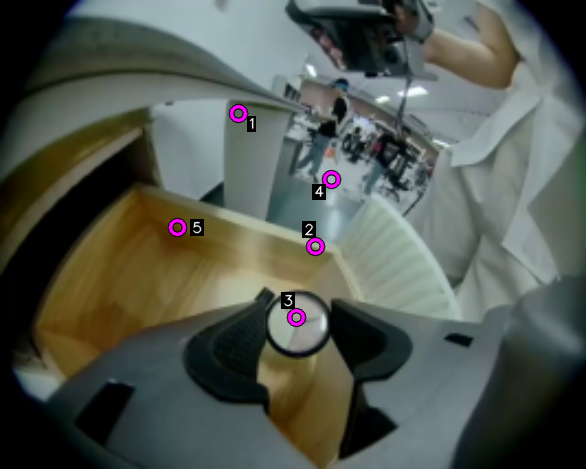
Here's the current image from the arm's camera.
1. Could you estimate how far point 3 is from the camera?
9.1 cm
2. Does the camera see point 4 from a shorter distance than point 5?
no
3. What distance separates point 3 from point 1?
68.1 cm
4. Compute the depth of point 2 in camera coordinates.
15.2 cm
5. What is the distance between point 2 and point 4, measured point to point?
261.6 cm
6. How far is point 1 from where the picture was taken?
42.6 cm
